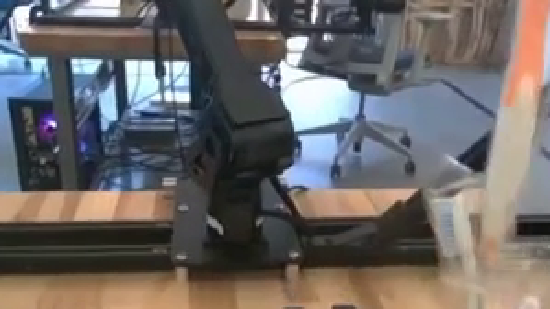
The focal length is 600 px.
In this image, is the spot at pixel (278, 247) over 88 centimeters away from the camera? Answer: no
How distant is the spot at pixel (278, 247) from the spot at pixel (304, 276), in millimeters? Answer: About 39 millimeters apart.
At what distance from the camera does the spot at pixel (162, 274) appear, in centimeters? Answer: I'd say 56.7 centimeters.
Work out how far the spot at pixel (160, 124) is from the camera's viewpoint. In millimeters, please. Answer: Looks like 2927 millimeters.
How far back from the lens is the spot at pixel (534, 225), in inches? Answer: Somewhere near 25.5 inches.
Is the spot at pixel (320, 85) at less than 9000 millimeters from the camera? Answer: yes
